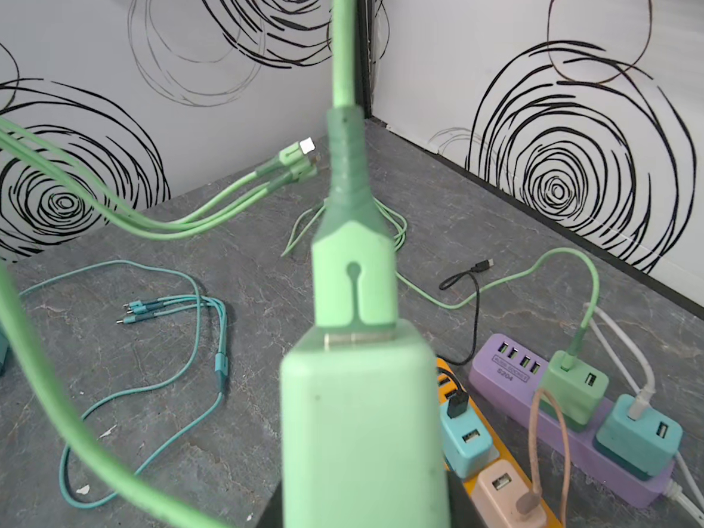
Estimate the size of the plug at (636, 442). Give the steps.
Actual size ≈ 4.7 cm
Edge pixels: (622, 467), (656, 410)
Apparent size = sqrt((656 - 622)^2 + (467 - 410)^2) = 66 px
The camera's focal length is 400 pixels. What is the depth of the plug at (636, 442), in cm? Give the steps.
Distance from the camera = focal length * actual size / apparent size = 400 * 4.7 / 66 = 28.5 cm
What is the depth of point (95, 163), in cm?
61.2
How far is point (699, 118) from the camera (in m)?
0.401
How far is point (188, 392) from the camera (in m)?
0.397
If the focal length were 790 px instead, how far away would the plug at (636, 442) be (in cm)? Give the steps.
Distance from the camera = focal length * actual size / apparent size = 790 * 4.7 / 66 = 56.3 cm
